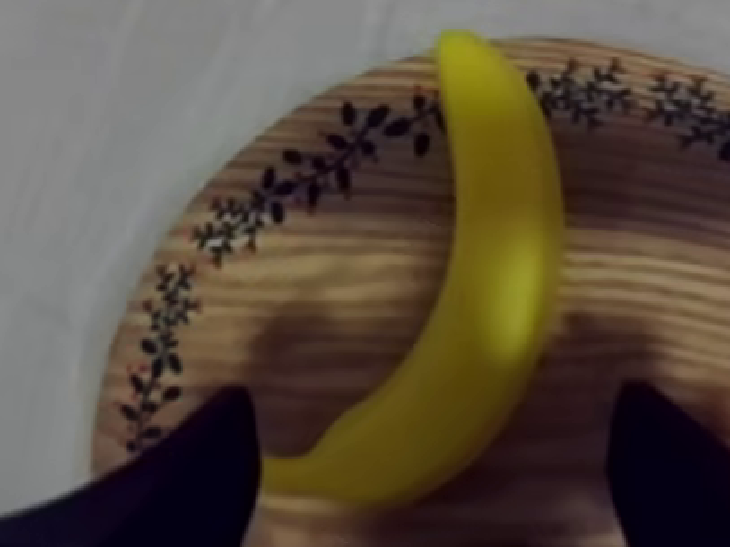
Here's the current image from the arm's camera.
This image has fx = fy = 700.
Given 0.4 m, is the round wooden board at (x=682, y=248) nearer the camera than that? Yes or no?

yes

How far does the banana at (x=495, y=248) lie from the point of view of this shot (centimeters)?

The banana at (x=495, y=248) sits about 18.1 cm away.

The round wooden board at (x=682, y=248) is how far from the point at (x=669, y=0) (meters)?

I get 0.084 m.

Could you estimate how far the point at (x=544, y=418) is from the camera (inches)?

Roughly 8.0 in from the viewpoint.

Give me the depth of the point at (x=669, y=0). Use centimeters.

20.1 cm, roughly.

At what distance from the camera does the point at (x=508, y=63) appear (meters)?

Roughly 0.196 m from the viewpoint.

